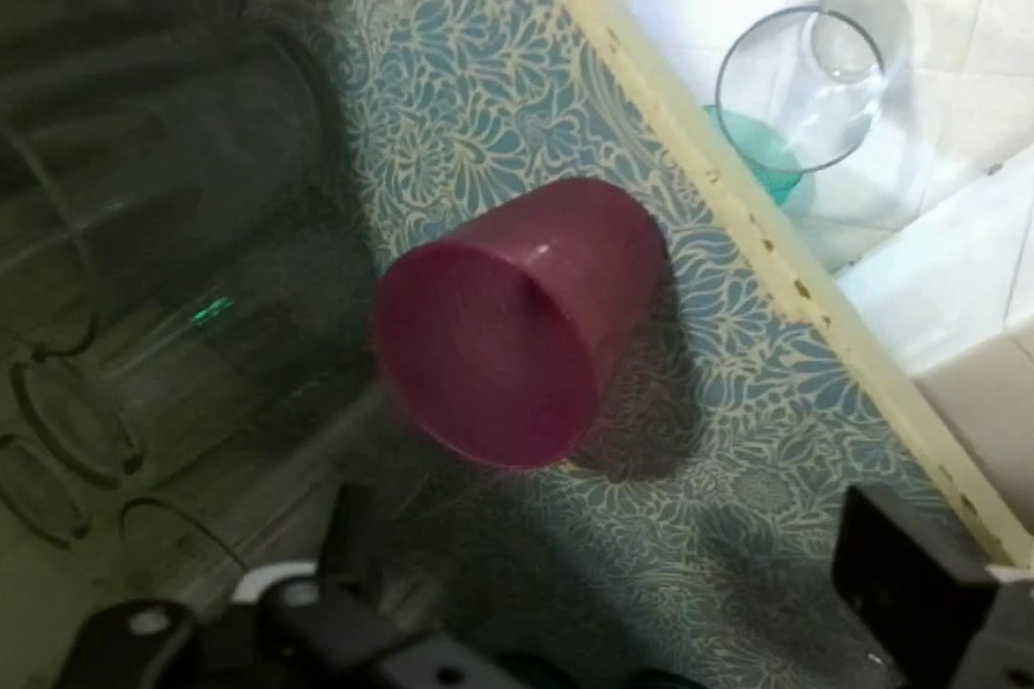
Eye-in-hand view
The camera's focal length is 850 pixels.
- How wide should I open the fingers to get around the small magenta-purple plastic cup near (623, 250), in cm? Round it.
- 7 cm or so.
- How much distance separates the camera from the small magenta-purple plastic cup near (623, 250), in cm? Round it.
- 26 cm from the camera.
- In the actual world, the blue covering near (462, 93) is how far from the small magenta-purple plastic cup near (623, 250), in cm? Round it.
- 9 cm
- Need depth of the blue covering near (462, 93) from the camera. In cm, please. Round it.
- It's 30 cm away.
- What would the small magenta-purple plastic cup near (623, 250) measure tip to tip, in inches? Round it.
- 4 in or so.
